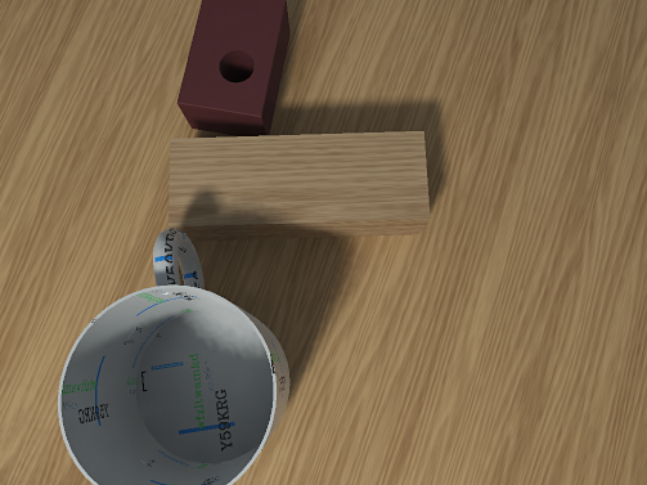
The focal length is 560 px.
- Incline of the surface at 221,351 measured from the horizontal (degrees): 0 deg
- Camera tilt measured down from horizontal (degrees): 78 deg
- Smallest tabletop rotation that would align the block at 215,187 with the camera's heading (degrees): 90 deg
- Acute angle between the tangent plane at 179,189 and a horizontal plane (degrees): 0 deg
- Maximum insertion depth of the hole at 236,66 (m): 0.031 metres
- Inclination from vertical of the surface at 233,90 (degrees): 90 deg
